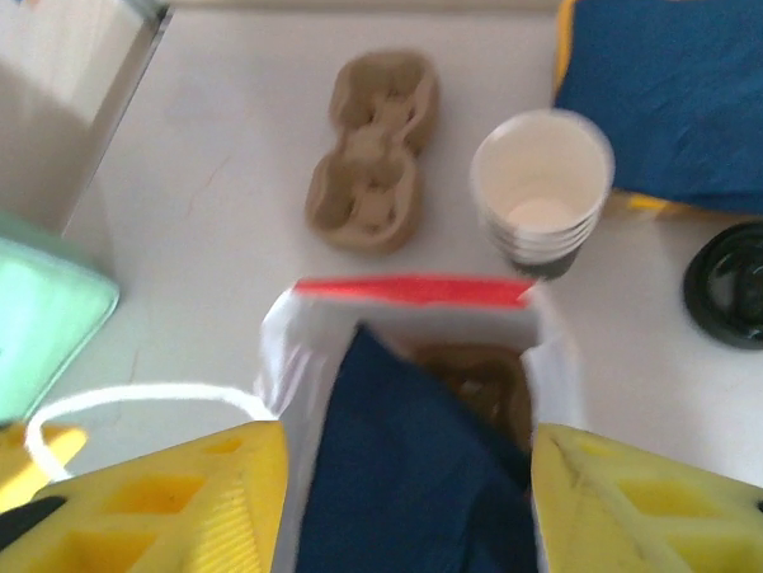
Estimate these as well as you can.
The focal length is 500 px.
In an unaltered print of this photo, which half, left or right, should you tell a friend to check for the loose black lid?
Right.
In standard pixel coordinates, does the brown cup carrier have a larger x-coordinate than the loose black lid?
No.
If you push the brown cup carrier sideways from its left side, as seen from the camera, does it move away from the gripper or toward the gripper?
Away from the gripper.
